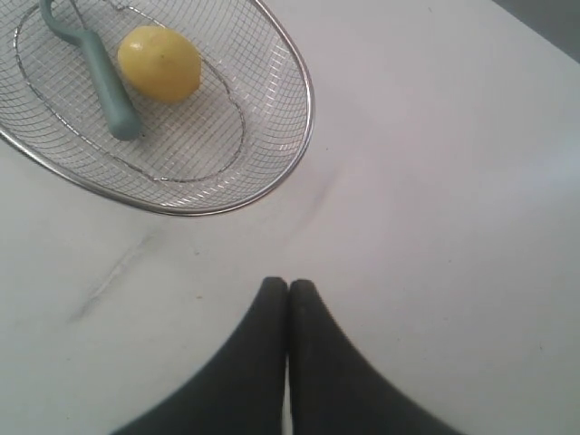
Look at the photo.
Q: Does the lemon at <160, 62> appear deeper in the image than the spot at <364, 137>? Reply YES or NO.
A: NO.
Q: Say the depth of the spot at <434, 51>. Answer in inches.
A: 19in.
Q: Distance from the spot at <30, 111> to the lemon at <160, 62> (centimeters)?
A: 12cm.
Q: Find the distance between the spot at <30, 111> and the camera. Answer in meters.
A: 0.37m.
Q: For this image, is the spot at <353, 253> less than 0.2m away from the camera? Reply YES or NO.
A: NO.
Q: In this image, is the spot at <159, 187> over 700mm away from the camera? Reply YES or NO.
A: NO.
